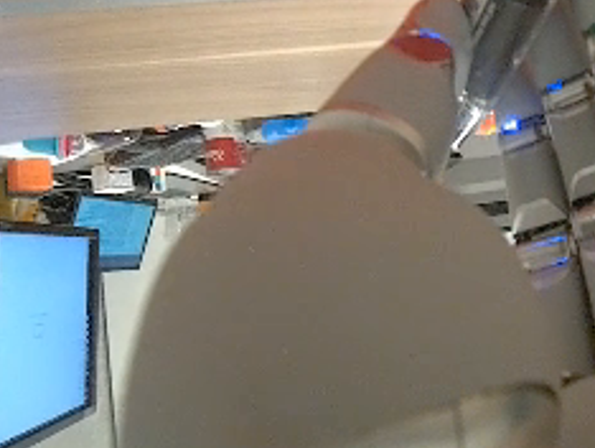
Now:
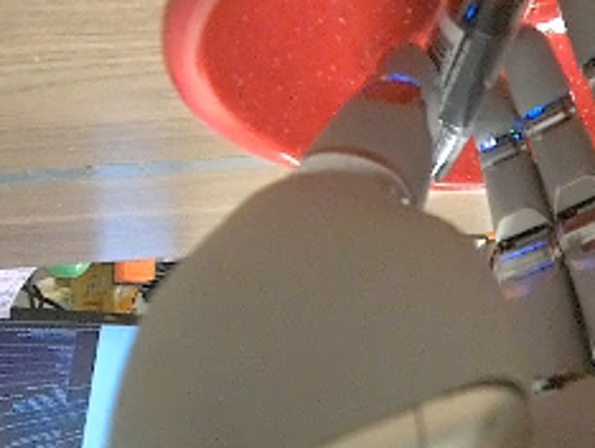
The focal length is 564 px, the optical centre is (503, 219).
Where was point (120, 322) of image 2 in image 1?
[20, 230]
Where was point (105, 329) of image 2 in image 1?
[3, 237]
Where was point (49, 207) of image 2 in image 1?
out of view
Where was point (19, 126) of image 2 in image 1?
out of view
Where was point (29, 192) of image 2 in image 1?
out of view
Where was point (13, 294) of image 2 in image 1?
out of view
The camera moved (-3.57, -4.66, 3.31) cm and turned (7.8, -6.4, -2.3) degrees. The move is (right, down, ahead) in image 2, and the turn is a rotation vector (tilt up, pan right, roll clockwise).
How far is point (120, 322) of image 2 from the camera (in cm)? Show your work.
In image 1: (20, 230)
Lens distortion: small, but non-square pixels can throw off triangulation
Depth by eye ≈ 103.8 cm
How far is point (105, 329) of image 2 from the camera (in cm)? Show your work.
In image 1: (3, 237)
Lens distortion: small, but non-square pixels can throw off triangulation
Depth by eye ≈ 100.2 cm
